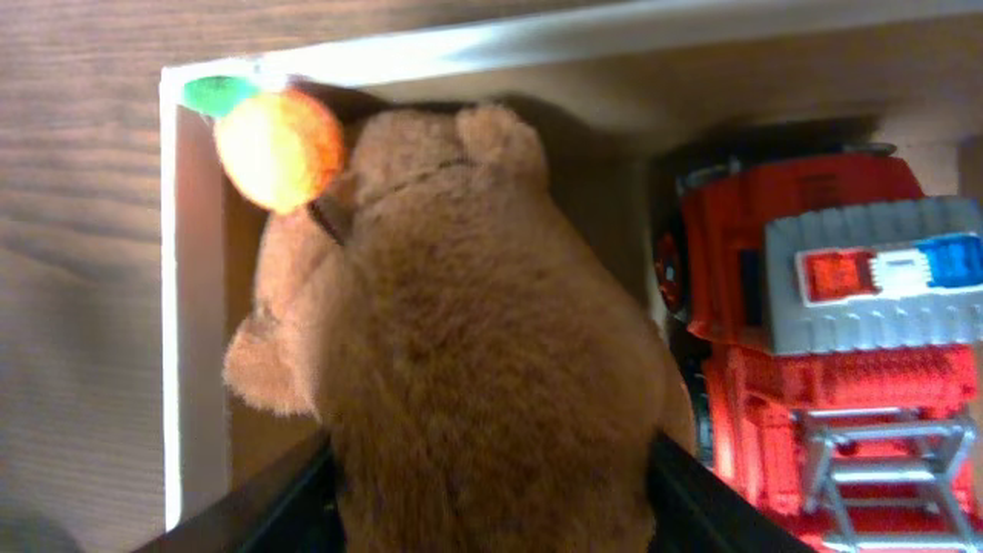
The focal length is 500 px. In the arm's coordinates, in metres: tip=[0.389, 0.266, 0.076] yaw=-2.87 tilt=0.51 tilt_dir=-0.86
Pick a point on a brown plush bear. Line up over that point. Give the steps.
Brown plush bear: at (461, 338)
Spot straight below the gripper: (485, 457)
Offset right in the picture ~ 0.000 m
Offset up in the picture ~ 0.024 m
Picture right, in the arm's axes = (cos(yaw), sin(yaw)) = (cos(-2.87), sin(-2.87)) = (-0.963, -0.268)
Picture up, in the arm's axes = (-sin(yaw), cos(yaw)) = (0.268, -0.963)
Move = offset right * picture right + offset up * picture up = 0.000 * (-0.963, -0.268) + 0.024 * (0.268, -0.963) = (0.006, -0.023) m
Target = tip + move = (0.389, 0.266) + (0.006, -0.023) = (0.395, 0.243) m
Length of the move = sqrt(0.006**2 + (-0.023)**2) = 0.024 m
Lined up before the move (within 0.02 m)? 0.024 >= 0.02, so no
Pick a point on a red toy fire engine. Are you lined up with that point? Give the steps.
Red toy fire engine: at (830, 355)
Spot straight below the gripper: (485, 457)
Offset right in the picture ~ 0.068 m
Offset up in the picture ~ 0.018 m
Picture right, in the arm's axes = (cos(yaw), sin(yaw)) = (cos(-2.87), sin(-2.87)) = (-0.963, -0.268)
Picture up, in the arm's axes = (-sin(yaw), cos(yaw)) = (0.268, -0.963)
Move = offset right * picture right + offset up * picture up = 0.068 * (-0.963, -0.268) + 0.018 * (0.268, -0.963) = (-0.061, -0.036) m
Target = tip + move = (0.389, 0.266) + (-0.061, -0.036) = (0.328, 0.230) m
Length of the move = sqrt((-0.061)**2 + (-0.036)**2) = 0.071 m
Lined up (within 0.02 m)? 0.071 >= 0.02, so no
